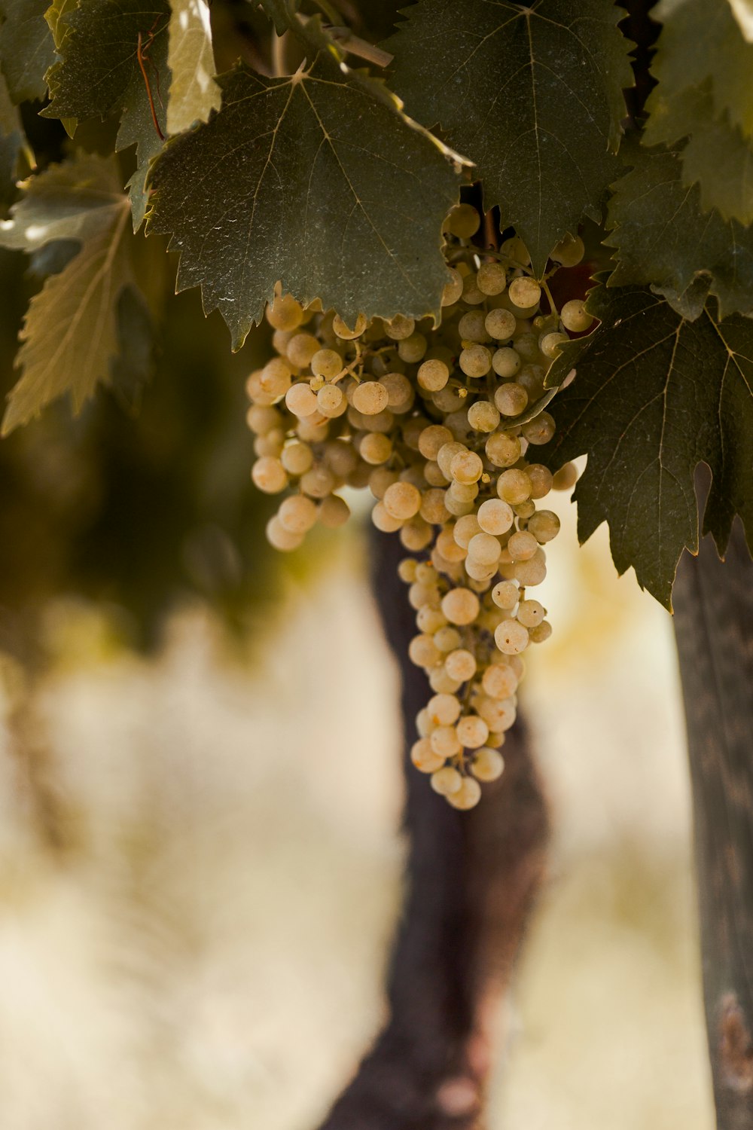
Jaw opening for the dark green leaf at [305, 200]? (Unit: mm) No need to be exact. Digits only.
107
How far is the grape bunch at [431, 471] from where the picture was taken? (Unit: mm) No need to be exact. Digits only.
569
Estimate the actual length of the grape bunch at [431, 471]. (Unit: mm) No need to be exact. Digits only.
235
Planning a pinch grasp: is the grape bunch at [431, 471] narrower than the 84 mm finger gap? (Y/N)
N
